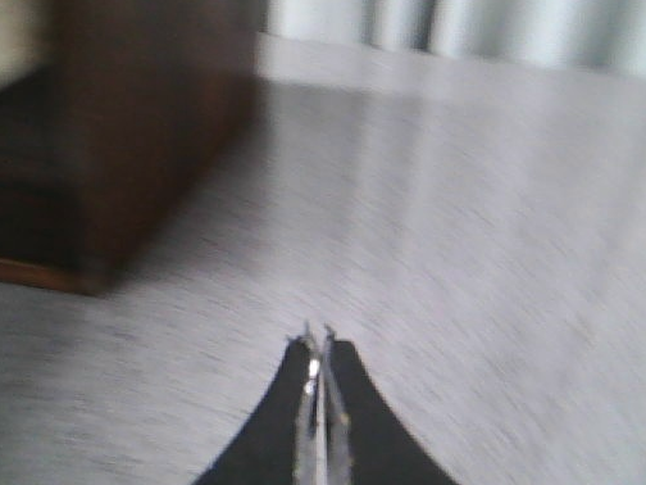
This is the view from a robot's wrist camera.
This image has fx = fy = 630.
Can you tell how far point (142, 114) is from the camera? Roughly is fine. 11 inches
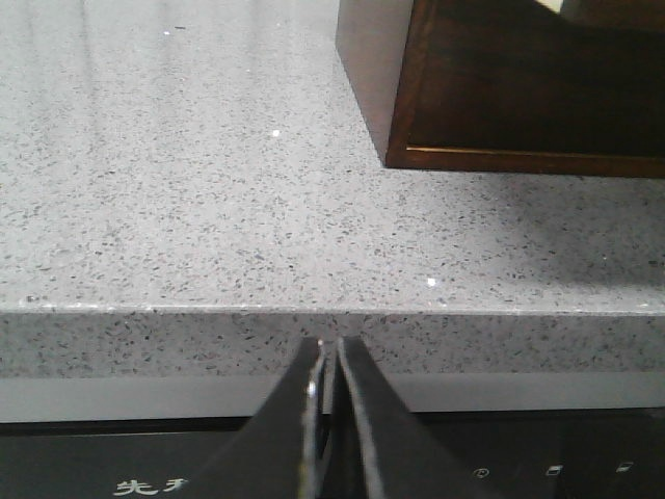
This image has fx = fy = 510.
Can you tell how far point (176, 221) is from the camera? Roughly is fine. 9 inches
